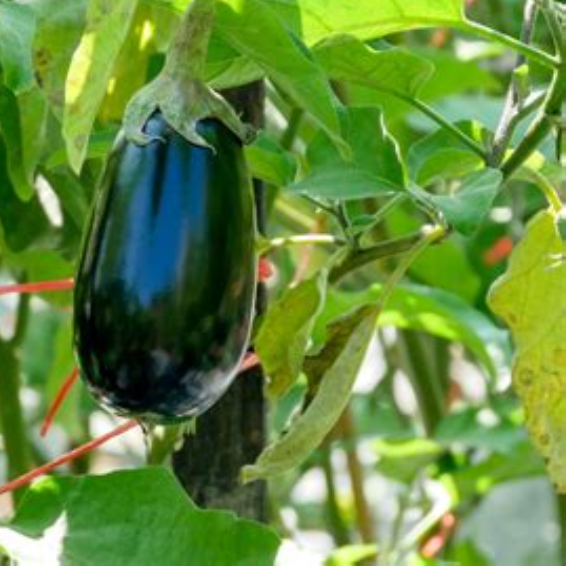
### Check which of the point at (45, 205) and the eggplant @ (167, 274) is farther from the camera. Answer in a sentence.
The point at (45, 205), it's more distant.

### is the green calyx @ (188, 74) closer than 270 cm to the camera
yes

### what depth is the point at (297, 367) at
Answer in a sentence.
It's about 165 cm away.

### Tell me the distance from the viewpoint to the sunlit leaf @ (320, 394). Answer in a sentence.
The camera is 161 cm from the sunlit leaf @ (320, 394).

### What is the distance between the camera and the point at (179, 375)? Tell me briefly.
Somewhere near 146 cm.

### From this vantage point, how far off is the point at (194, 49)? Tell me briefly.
Looks like 146 cm.

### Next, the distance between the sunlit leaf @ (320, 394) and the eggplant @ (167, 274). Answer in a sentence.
The distance is about 19 cm.

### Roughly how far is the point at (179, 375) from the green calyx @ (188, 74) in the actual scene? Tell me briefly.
14 cm

